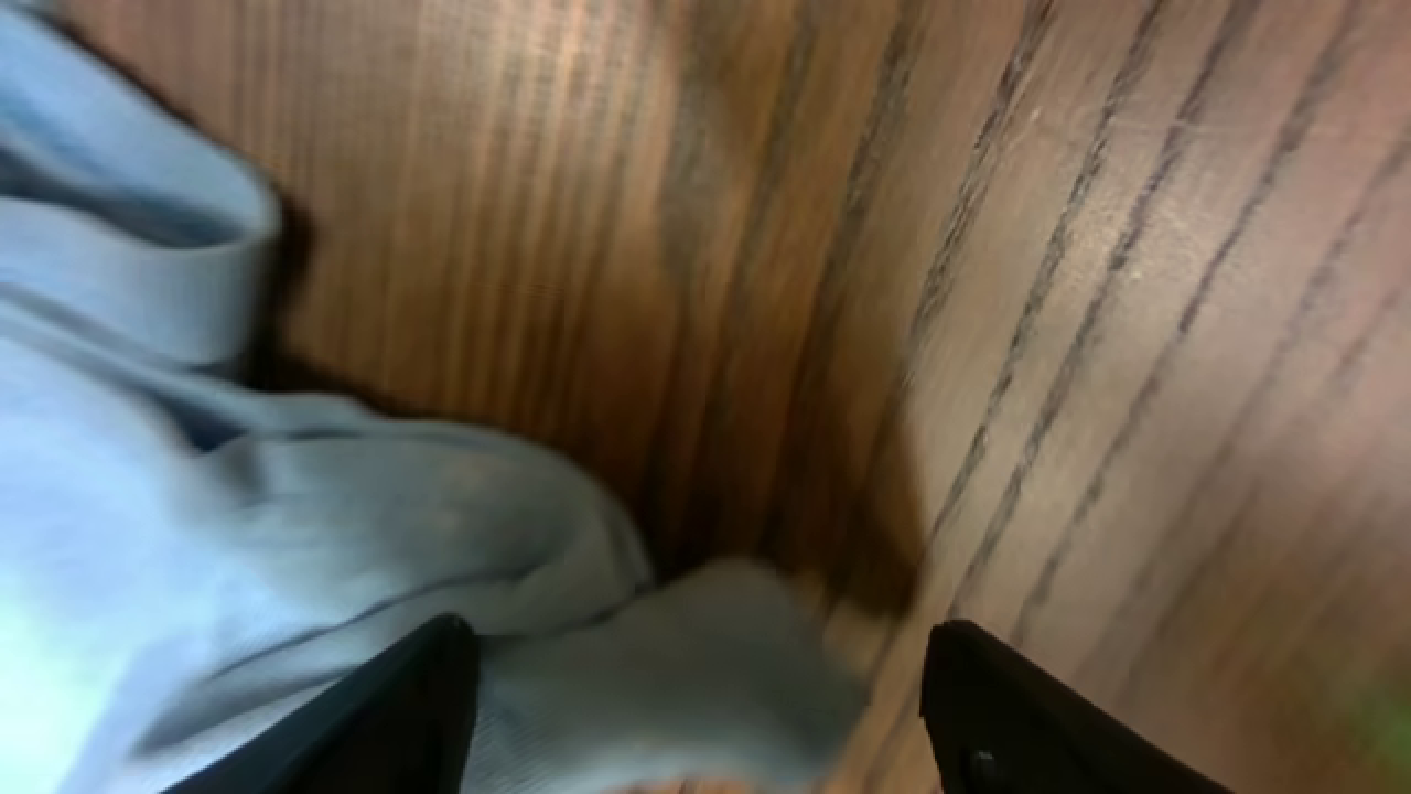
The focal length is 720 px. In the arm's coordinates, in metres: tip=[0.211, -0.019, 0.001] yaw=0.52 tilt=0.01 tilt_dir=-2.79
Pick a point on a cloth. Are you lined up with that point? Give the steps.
Cloth: at (248, 528)
Going straight down, the gripper lands at: (698, 643)
Offset right in the picture: about -0.058 m
Offset up in the picture: about 0.017 m
Picture right, in the arm's axes = (cos(yaw), sin(yaw)) = (cos(0.52), sin(0.52)) = (0.868, 0.497)
Picture up, in the arm's axes = (-sin(yaw), cos(yaw)) = (-0.497, 0.868)
Move = offset right * picture right + offset up * picture up = -0.058 * (0.868, 0.497) + 0.017 * (-0.497, 0.868) = (-0.059, -0.014) m
New position = tip + move = (0.211, -0.019) + (-0.059, -0.014) = (0.152, -0.033) m
Distance to move = sqrt((-0.059)^2 + (-0.014)^2) = 0.061 m
Lined up (within 0.02 m)? 0.061 >= 0.02, so no
